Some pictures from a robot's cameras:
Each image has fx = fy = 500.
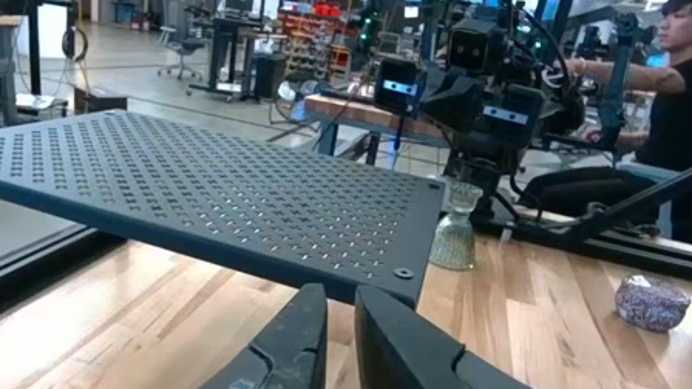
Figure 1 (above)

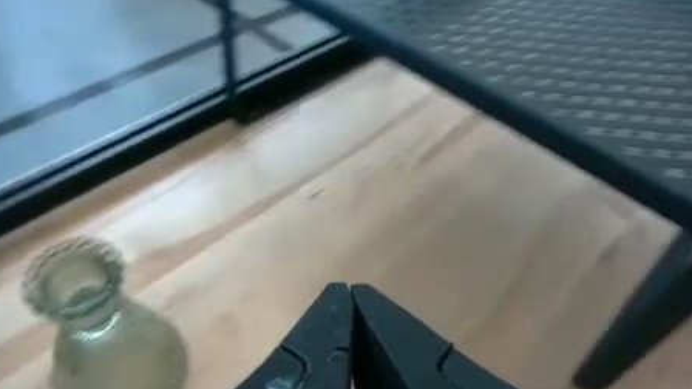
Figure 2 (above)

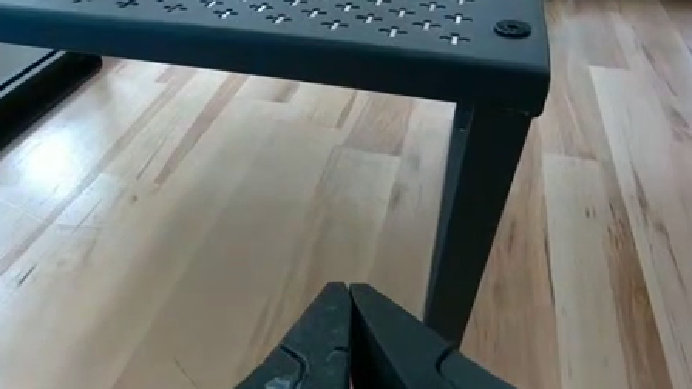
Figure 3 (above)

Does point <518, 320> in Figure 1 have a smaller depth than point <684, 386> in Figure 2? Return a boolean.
false
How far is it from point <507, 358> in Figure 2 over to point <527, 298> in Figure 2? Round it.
2 inches
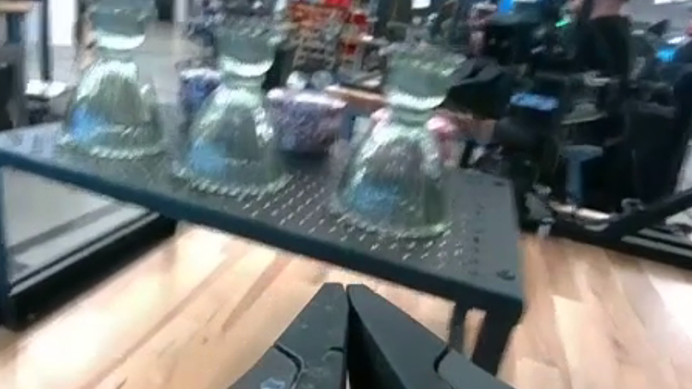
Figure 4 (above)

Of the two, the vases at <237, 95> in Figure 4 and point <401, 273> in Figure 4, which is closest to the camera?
point <401, 273> in Figure 4
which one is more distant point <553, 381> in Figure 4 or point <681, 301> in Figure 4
point <681, 301> in Figure 4
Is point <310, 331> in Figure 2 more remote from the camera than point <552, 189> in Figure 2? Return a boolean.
false
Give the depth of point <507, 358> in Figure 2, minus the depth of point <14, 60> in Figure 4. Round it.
-92 inches
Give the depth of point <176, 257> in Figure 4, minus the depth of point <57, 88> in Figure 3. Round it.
4 inches
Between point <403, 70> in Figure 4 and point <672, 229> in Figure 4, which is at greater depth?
point <672, 229> in Figure 4
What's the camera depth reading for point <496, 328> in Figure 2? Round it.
13 inches
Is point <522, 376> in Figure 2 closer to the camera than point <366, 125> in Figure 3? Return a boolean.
true
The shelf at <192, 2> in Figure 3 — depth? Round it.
6 inches
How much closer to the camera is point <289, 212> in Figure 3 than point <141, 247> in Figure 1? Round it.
8 inches
